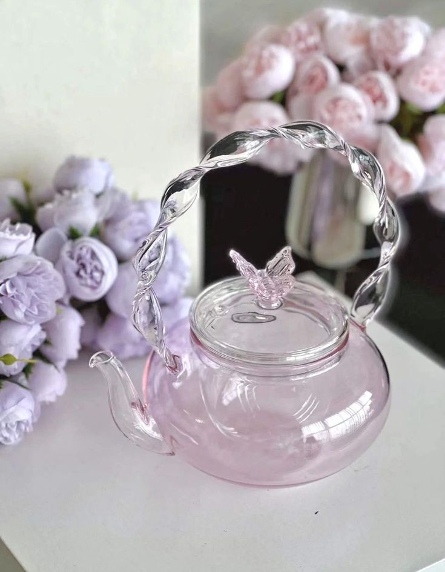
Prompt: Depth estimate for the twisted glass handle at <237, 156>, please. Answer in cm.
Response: About 57 cm

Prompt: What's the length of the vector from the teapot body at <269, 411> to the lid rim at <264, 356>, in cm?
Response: About 3 cm

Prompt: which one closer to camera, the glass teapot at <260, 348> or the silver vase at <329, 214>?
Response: The glass teapot

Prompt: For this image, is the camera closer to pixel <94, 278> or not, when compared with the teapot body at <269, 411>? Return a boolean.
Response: False

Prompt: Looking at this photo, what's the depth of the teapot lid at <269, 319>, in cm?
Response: About 63 cm

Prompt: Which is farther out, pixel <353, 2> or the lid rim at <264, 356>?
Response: Pixel <353, 2>

